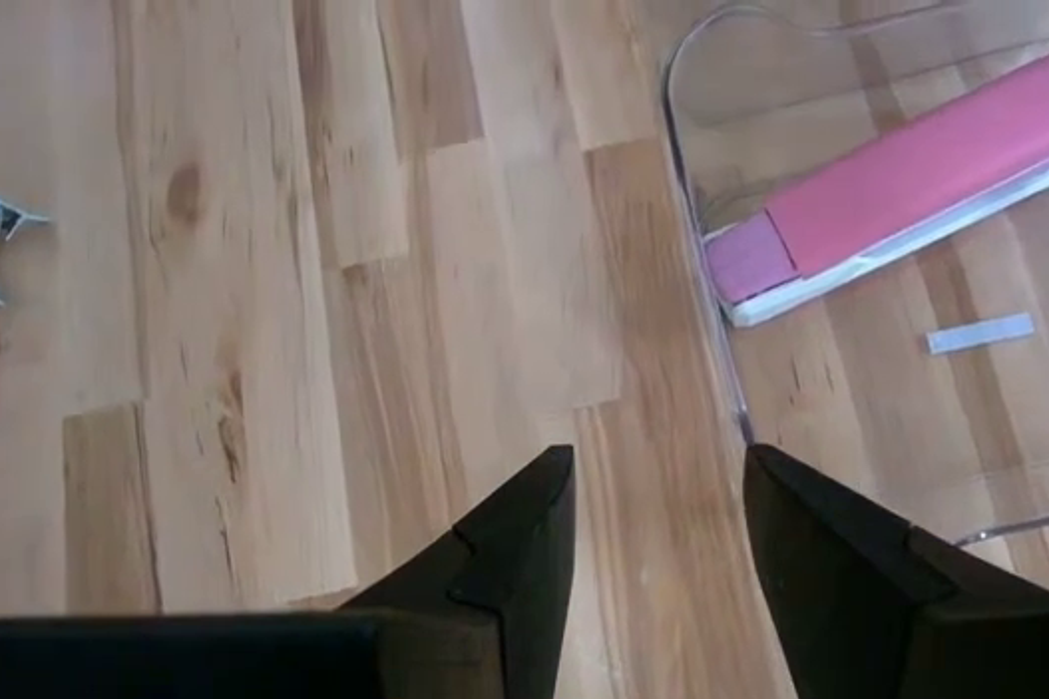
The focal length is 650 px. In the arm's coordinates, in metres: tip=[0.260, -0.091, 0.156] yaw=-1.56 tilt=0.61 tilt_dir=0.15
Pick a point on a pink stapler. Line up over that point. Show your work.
Pink stapler: pixel (982, 152)
Where the gripper would land: (671, 500)
Offset right in the image ≈ 0.106 m
Offset up in the image ≈ 0.111 m
Image right, in the arm's axes = (cos(yaw), sin(yaw)) = (cos(-1.56), sin(-1.56)) = (0.011, -1.000)
Image up, in the arm's axes = (-sin(yaw), cos(yaw)) = (1.000, 0.011)
Move = offset right × image right + offset up × image up = 0.106 × (0.011, -1.000) + 0.111 × (1.000, 0.011) = (0.112, -0.105) m
Target = tip + move = (0.260, -0.091) + (0.112, -0.105) = (0.372, -0.196) m
Distance to move = √(0.112² + (-0.105)²) = 0.154 m
Lined up before moving (within 0.02 m)? 0.154 ≥ 0.02, so no
